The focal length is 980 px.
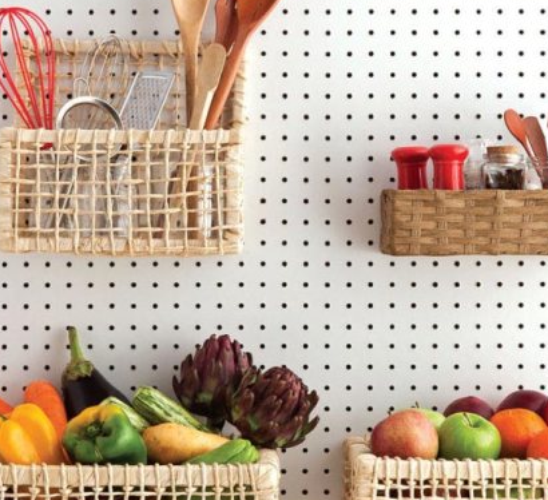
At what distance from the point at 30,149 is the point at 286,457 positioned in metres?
0.61

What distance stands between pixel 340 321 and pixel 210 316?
20 centimetres

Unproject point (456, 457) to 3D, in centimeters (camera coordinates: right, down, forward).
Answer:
(25, 28, 132)

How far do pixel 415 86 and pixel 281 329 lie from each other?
43cm

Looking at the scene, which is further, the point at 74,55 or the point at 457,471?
the point at 74,55

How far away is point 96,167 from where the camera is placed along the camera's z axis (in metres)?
1.36

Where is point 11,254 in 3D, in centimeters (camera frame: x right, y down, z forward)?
(-41, 1, 155)

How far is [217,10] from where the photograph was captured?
1.47 meters

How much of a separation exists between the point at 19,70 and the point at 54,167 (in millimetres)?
226

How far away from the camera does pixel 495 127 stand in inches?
60.1

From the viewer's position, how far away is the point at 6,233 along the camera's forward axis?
54.0 inches

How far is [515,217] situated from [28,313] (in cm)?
76

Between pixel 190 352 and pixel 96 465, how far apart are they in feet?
0.96

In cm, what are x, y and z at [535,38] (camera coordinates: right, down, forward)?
(41, -33, 153)

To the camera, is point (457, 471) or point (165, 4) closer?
point (457, 471)

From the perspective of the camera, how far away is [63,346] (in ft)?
5.04

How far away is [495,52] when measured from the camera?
5.03 ft

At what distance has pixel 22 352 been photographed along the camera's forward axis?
1537 millimetres

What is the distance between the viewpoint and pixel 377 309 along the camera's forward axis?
60.3 inches

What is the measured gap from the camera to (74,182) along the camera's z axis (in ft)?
4.45
